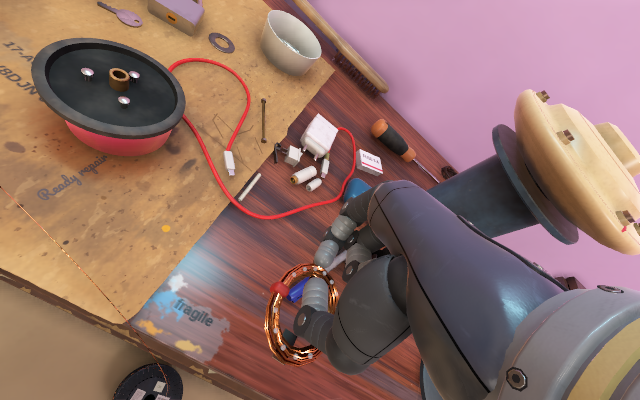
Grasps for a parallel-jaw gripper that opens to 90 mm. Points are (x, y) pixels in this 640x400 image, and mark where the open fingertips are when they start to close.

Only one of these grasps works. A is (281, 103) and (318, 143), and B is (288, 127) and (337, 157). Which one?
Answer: B

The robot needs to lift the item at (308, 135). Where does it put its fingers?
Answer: [[297, 127], [331, 155]]

